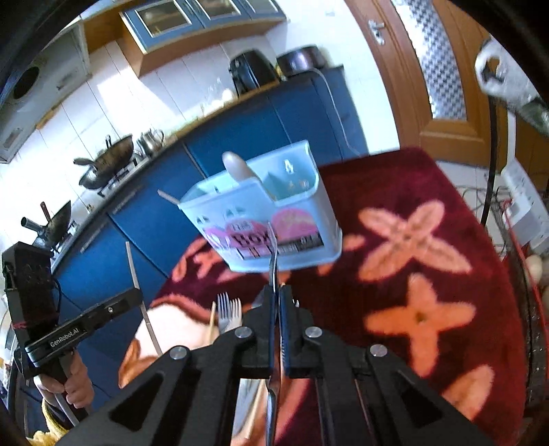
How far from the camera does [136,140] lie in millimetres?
909

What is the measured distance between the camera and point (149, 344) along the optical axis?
280 mm

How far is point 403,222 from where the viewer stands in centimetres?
25.2

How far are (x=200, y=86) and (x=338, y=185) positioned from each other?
124.4 centimetres

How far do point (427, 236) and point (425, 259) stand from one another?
0.126 ft

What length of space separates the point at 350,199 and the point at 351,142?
123.3 cm

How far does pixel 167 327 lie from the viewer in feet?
0.965

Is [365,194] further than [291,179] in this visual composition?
Yes

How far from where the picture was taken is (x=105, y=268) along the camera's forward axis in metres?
0.584

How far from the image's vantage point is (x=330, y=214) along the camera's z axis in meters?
0.256

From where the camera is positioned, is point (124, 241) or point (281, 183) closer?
point (281, 183)

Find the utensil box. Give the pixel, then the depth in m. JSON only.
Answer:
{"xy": [264, 220], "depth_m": 0.241}

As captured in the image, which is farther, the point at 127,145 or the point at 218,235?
the point at 127,145

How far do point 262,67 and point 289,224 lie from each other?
1191 mm

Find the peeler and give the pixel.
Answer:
(273, 261)

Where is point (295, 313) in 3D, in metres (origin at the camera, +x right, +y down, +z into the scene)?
(0.010, 0.035, 0.093)

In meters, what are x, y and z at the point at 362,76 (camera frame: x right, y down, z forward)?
(0.600, -1.115, 1.036)

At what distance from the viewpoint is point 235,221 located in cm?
25.2

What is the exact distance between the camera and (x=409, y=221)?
24.8cm
